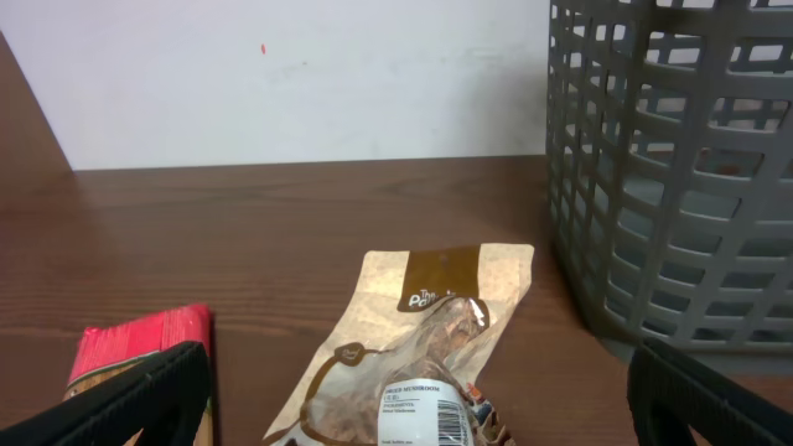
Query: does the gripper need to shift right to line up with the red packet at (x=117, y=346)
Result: No.
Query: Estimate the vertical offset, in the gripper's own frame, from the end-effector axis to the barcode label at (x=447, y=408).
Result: 10.6 centimeters down in the tool frame.
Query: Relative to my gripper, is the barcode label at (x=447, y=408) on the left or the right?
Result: Going by the photo, right.
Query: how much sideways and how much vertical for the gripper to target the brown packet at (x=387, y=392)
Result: Approximately 0.6 centimeters left and 11.0 centimeters down.
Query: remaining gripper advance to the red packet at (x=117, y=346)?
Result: Around 14.4 centimeters forward.
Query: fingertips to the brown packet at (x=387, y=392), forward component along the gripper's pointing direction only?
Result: 8.9 centimeters more.
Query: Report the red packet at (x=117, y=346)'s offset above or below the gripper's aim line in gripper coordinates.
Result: It's 13.0 centimeters down in the gripper's frame.
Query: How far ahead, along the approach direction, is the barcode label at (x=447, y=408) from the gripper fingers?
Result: 7.5 centimeters.
